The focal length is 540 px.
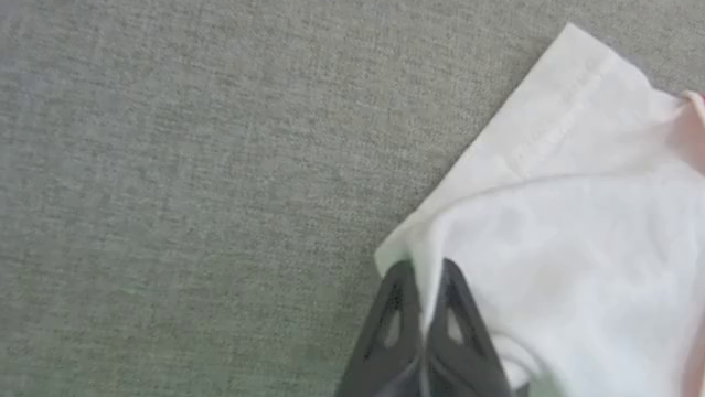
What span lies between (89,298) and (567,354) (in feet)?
0.334

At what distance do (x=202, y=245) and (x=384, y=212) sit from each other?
45 millimetres

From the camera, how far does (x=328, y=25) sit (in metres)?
0.145

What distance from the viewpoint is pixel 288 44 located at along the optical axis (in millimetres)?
141

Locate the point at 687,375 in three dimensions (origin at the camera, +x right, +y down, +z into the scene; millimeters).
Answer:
(82, 43, 122)

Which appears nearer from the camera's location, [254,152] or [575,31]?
[254,152]

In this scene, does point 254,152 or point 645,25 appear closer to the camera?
point 254,152

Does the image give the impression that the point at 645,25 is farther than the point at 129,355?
Yes

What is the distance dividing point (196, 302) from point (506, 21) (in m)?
0.118

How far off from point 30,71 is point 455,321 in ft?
0.346

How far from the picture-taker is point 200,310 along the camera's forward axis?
12.3cm

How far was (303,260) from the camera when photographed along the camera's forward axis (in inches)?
5.16

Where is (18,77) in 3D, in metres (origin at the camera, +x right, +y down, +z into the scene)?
(-0.072, -0.026, 0.123)

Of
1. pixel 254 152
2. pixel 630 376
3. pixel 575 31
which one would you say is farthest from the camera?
pixel 575 31

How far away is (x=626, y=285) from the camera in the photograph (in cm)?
11.8

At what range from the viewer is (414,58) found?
150 mm

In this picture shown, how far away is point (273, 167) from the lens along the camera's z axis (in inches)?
5.25

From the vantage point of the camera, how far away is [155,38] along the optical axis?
0.434ft

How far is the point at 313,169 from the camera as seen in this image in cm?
13.6

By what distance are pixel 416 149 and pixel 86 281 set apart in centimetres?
8.4

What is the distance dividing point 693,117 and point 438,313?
0.123m

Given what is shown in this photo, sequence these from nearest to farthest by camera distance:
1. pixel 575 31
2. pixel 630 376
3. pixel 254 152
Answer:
pixel 630 376
pixel 254 152
pixel 575 31

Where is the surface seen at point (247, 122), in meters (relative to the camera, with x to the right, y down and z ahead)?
(-0.025, -0.018, 0.134)
